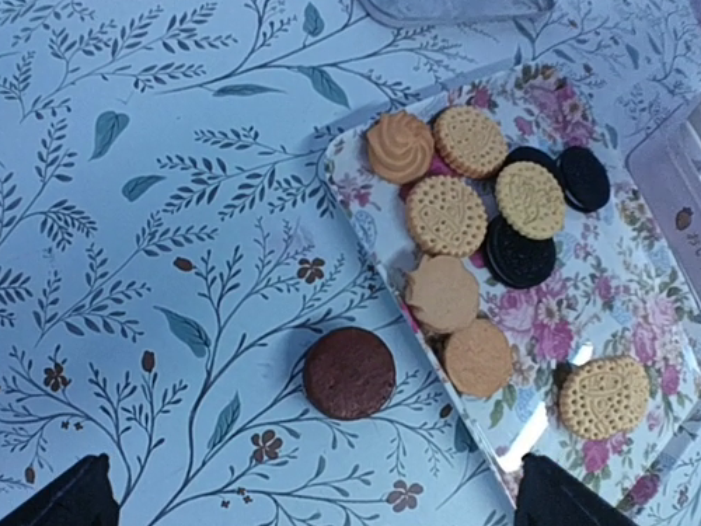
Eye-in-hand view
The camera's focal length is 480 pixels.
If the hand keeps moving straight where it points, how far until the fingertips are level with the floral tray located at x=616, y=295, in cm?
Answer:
17.4 cm from the fingertips.
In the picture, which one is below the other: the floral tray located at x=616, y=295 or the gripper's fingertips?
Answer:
In the picture, the gripper's fingertips are below the floral tray located at x=616, y=295.
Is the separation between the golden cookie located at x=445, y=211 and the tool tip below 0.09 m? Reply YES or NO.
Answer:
NO
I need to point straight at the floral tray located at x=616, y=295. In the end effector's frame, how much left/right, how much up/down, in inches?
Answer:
Move the gripper 7.9 in right and 2.4 in down.
